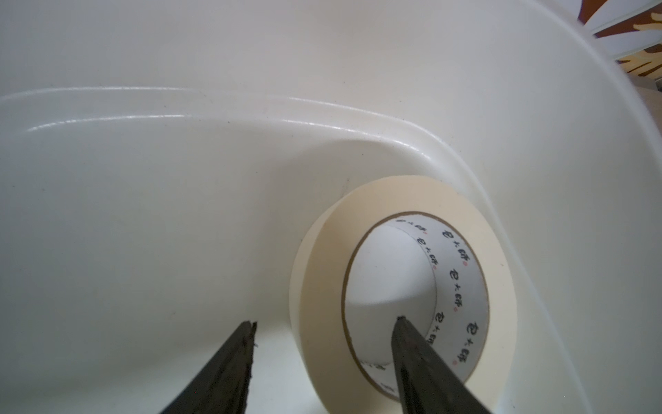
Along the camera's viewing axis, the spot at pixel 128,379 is 4.1 inches out.
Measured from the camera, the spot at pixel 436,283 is 6.0 inches away.
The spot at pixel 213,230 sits 4.8 inches from the camera.
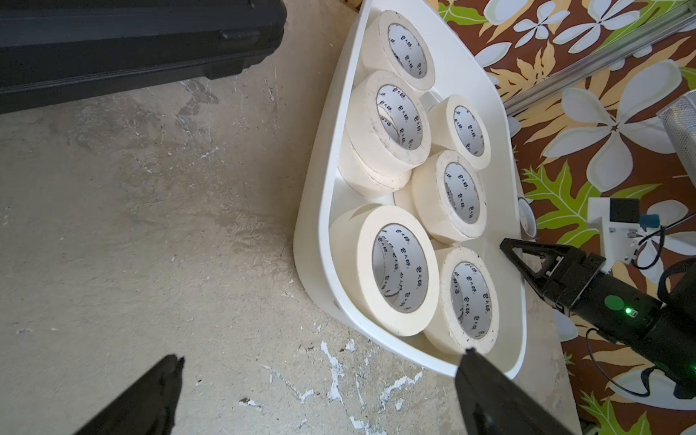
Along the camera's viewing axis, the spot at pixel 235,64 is 10.7 inches out.
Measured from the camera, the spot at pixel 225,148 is 10.8 inches away.
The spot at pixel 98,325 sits 7.4 inches from the camera.
